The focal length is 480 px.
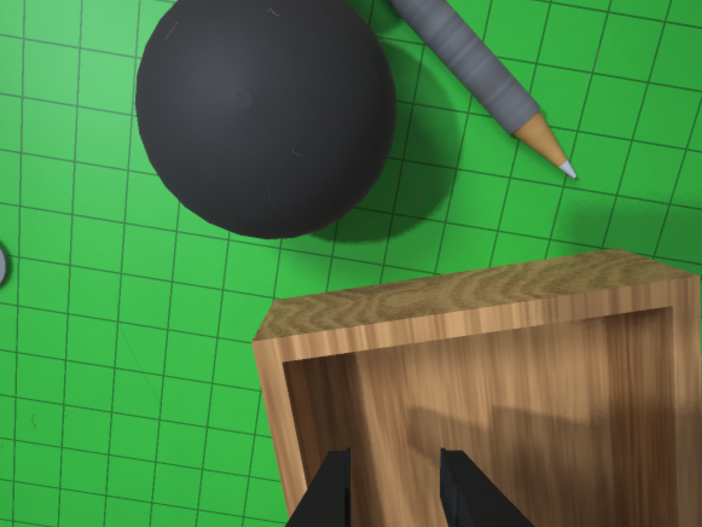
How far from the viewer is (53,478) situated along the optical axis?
161 mm

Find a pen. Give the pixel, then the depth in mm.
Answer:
(466, 57), 122 mm

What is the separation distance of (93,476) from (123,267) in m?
0.074

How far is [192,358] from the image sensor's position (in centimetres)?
15.2

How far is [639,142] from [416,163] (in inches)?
2.49

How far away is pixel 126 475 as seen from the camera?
16.1cm

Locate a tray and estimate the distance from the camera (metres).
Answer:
[499,398], 0.151 metres

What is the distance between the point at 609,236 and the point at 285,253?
3.78 inches

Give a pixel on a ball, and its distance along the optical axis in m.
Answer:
[266,104], 0.081 m

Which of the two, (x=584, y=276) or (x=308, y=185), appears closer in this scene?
(x=308, y=185)

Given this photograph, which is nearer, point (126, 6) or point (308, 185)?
point (308, 185)

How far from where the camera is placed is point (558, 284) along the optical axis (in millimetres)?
120

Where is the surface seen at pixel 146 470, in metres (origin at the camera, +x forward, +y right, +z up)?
(0.160, -0.068, -0.069)

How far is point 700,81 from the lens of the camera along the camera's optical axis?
134 millimetres

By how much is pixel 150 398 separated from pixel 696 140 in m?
0.181

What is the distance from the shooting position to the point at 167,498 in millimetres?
163

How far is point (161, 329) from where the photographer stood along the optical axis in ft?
0.491

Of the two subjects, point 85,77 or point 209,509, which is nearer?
point 85,77

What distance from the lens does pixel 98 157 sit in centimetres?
13.8

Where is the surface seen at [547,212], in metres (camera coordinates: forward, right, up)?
(0.141, 0.058, 0.015)
